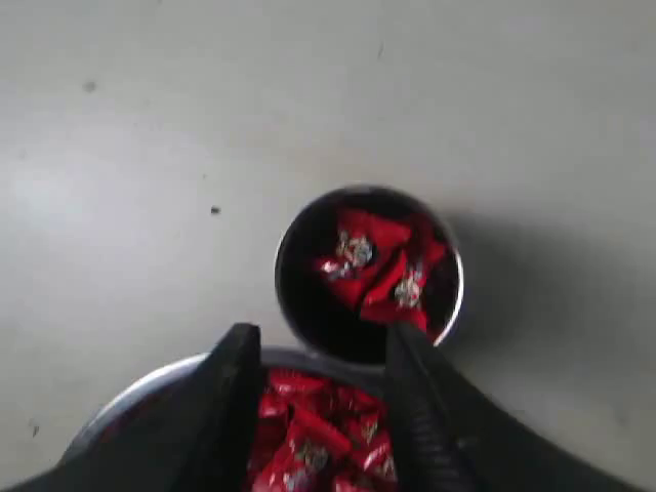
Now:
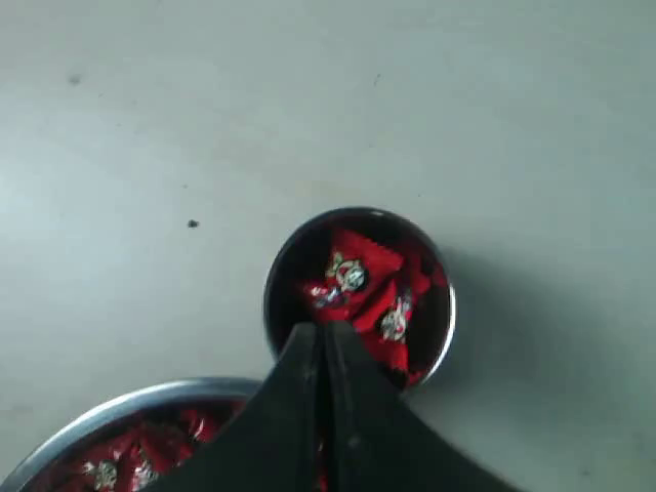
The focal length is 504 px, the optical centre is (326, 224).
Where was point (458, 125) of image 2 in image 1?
[465, 84]
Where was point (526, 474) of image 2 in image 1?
[561, 427]
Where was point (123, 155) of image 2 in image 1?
[142, 154]
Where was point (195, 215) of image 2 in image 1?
[215, 202]
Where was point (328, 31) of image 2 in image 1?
[324, 3]
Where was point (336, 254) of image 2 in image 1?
[342, 233]
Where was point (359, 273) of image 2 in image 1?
[367, 248]
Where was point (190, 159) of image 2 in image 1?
[204, 150]
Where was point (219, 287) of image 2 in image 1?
[245, 271]
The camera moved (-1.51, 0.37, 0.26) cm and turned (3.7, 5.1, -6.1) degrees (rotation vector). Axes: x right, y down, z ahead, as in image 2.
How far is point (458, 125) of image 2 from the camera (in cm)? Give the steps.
Match in image 1: (465, 84)
Lens distortion: small
Without the rotation = (465, 84) rotated by (-3.7, -5.1, 6.1) degrees = (428, 134)
Shift in x = 428 - 458 = -30 px
Pixels from centre = 428 - 326 = 102 px
Depth = (focal length * move right - pixels from centre * move ahead) / shift = (504 * (-1.51) - 102 * 0.26) / (-30) = (-761.04 - 26.52) / (-30) = -787.56 / (-30) = 26.3 cm
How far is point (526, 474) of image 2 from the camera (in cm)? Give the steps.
Match in image 1: (561, 427)
Lens distortion: small
Without the rotation = (561, 427) rotated by (-3.7, -5.1, 6.1) degrees = (490, 480)
Shift in x = 490 - 526 = -36 px
Pixels from centre = 490 - 326 = 164 px
Depth = (focal length * move right - pixels from centre * move ahead) / shift = (504 * (-1.51) - 164 * 0.26) / (-36) = (-761.04 - 42.64) / (-36) = -803.68 / (-36) = 22.3 cm
